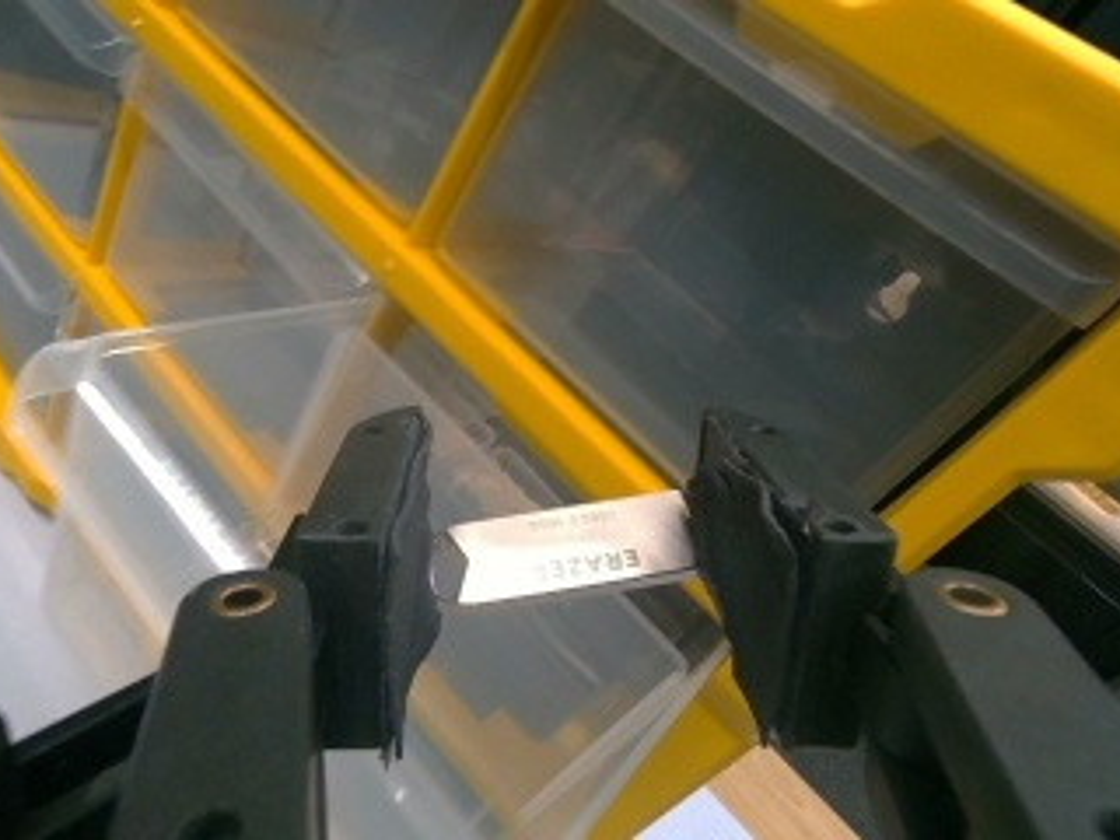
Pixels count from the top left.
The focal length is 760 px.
### From the camera, how far is the metal blade at column 589, row 547?
(A) 0.09 meters (B) 0.05 meters (C) 0.03 meters (D) 0.16 meters
A

### Estimate how far from the lens the drawer at column 743, row 246 is.
(A) 0.15 meters (B) 0.29 meters (C) 0.07 meters (D) 0.04 meters
A

### How far does the metal blade at column 589, row 547 extend at its longest? Round it.
0.03 meters

